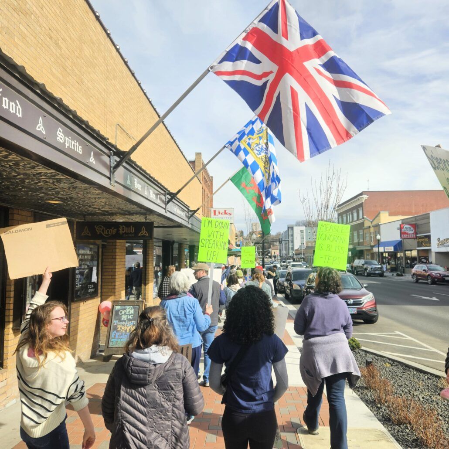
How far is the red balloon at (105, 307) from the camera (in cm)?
745.3
